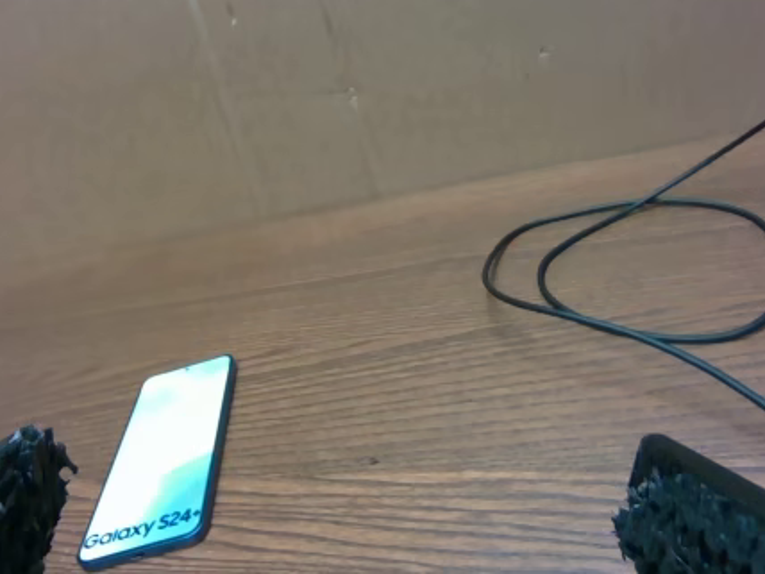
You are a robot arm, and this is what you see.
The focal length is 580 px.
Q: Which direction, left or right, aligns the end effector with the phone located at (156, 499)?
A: Left.
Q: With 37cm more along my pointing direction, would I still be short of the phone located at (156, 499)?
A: No.
